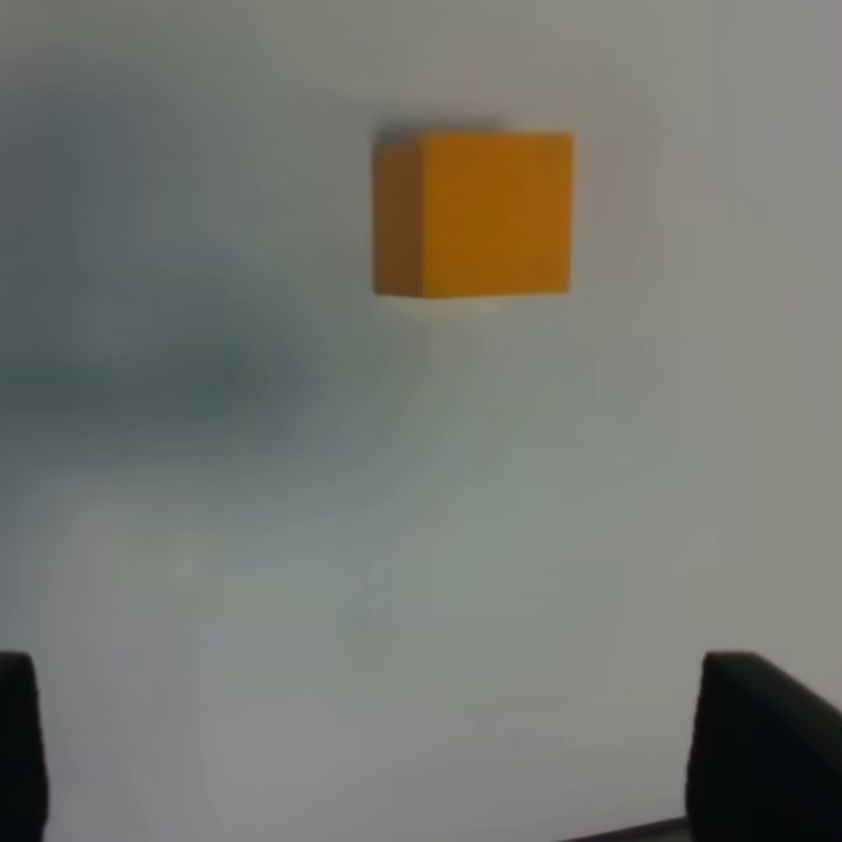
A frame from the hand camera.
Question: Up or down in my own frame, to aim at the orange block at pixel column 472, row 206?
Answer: Up, in the camera frame.

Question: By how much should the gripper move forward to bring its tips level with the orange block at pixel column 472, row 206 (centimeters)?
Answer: About 16.9 cm.

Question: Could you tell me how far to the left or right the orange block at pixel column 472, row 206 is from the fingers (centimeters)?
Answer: Probably 2.9 cm to the right.

